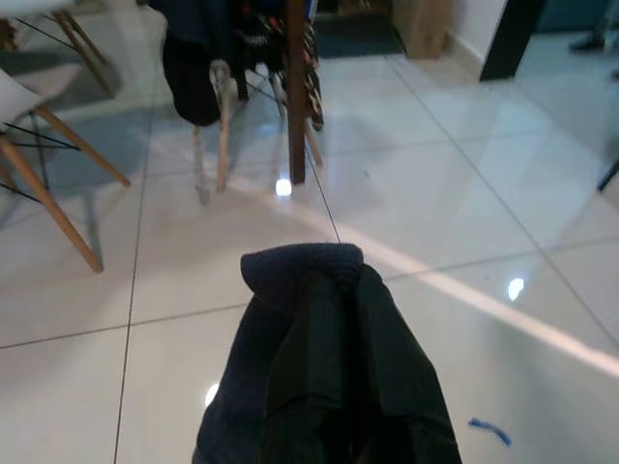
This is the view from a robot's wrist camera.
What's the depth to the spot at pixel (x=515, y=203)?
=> Around 125.8cm
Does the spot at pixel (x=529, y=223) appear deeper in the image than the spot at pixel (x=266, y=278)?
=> Yes
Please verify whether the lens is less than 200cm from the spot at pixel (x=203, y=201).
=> Yes
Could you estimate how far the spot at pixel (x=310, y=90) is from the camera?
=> Around 109.0cm
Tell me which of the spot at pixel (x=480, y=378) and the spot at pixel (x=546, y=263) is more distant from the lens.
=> The spot at pixel (x=546, y=263)
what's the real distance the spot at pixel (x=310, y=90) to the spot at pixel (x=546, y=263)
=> Around 81.3cm
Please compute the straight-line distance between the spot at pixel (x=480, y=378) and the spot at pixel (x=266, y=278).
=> Around 92.3cm
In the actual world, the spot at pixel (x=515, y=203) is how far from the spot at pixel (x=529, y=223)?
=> Around 9.0cm
